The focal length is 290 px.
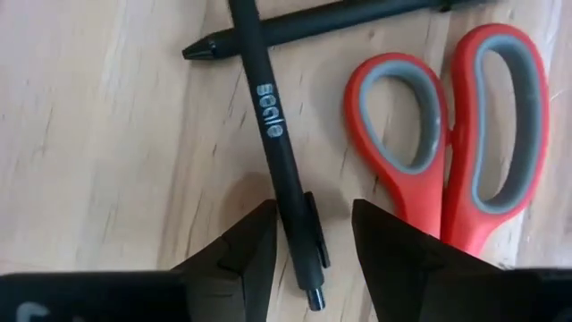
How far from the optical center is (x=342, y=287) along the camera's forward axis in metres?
0.112

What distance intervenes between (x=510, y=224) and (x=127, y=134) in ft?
0.510

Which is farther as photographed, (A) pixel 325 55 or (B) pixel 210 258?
(A) pixel 325 55

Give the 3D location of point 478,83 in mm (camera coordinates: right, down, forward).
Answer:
(69, -29, 105)

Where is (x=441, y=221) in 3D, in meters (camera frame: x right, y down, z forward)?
(0.056, 0.022, 0.107)

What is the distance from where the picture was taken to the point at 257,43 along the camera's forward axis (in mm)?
103

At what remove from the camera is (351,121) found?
0.109 meters

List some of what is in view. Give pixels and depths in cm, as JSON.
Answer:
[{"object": "black pen", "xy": [274, 141], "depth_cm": 10.2}]

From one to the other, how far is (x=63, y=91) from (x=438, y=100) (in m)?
0.145

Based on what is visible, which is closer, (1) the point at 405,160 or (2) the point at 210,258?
(2) the point at 210,258

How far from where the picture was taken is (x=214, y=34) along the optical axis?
0.107 metres

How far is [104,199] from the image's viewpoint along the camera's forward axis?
0.365ft

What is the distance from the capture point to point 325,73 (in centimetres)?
11.4

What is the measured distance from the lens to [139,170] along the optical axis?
0.112 meters

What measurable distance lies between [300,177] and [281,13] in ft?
0.215

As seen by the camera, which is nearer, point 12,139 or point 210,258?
point 210,258

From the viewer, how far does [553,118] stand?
0.379 feet

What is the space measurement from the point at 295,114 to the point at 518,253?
0.104 m
